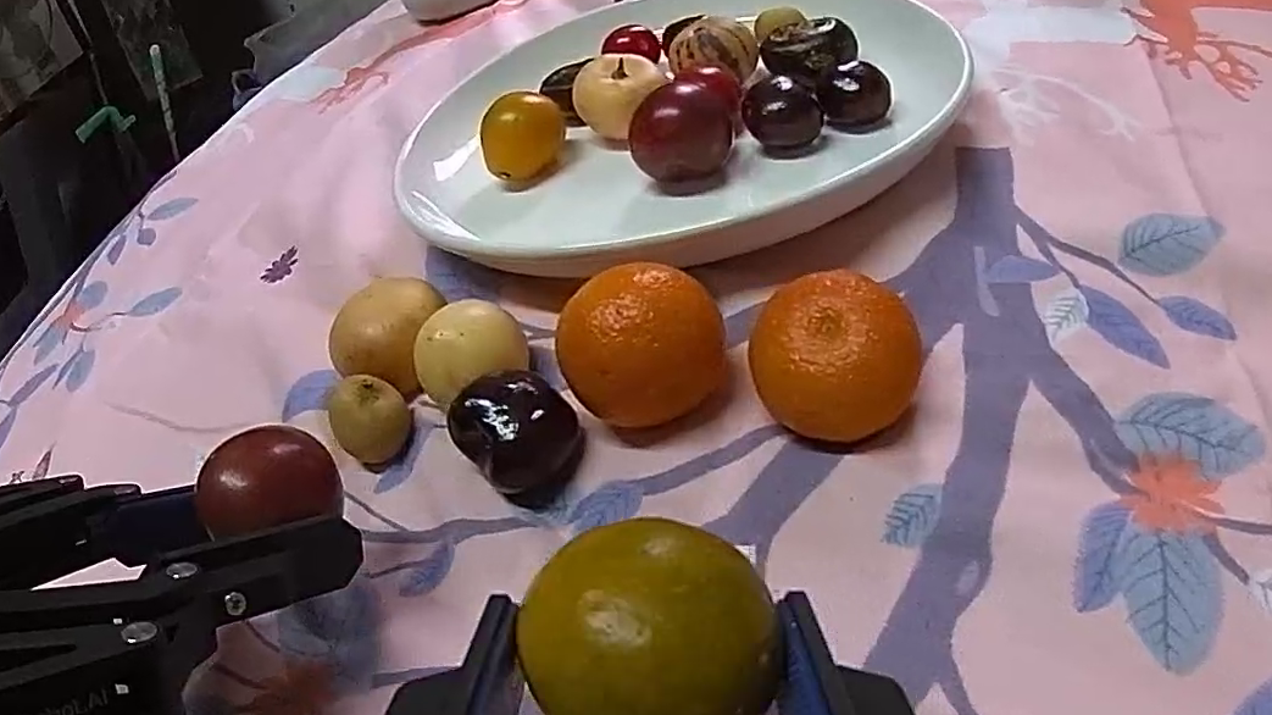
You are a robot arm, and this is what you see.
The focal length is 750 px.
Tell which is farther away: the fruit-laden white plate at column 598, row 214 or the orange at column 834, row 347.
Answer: fruit-laden white plate
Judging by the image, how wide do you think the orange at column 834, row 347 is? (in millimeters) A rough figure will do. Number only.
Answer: 44
